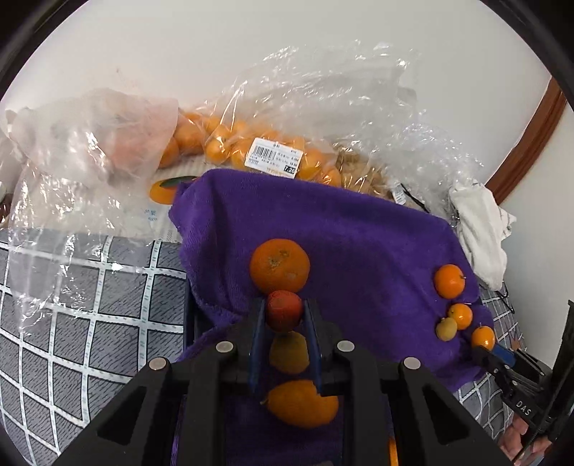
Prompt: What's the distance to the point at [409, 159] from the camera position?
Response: The camera is 285 millimeters from the point at [409, 159].

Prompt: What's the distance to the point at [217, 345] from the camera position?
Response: The camera is 77 millimeters from the point at [217, 345].

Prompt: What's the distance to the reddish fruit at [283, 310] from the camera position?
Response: The camera is 111 millimeters from the reddish fruit at [283, 310].

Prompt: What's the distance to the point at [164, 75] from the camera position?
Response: The camera is 194 millimeters from the point at [164, 75].

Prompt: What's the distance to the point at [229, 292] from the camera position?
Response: The camera is 146 millimeters from the point at [229, 292].

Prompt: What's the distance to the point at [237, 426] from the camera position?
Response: The camera is 98 millimeters from the point at [237, 426].

